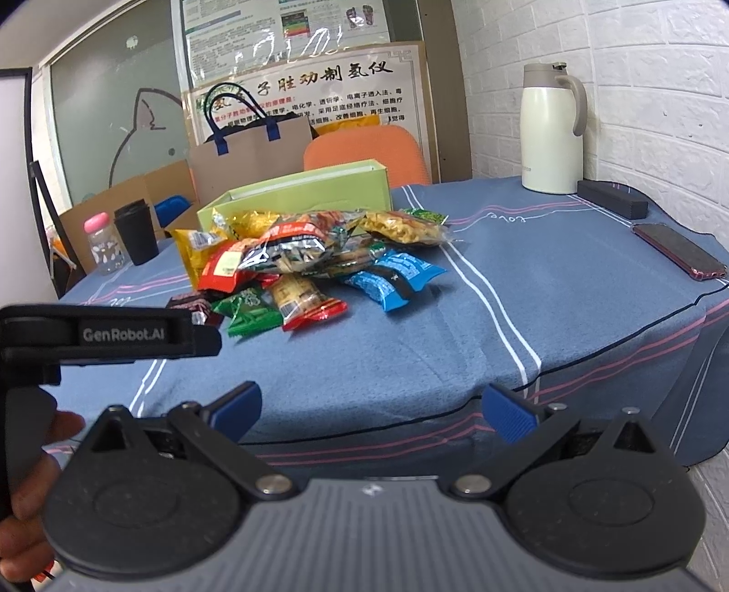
Measured point to point, the surface at 525,283 and the surface at 330,160 are 78.7 centimeters apart.
Measured point to point, the surface at 123,267 and the surface at 628,140 are 102.5 centimeters apart.
Measured point to point, the surface at 386,95 and the surface at 273,87 are 43.8 centimeters apart.
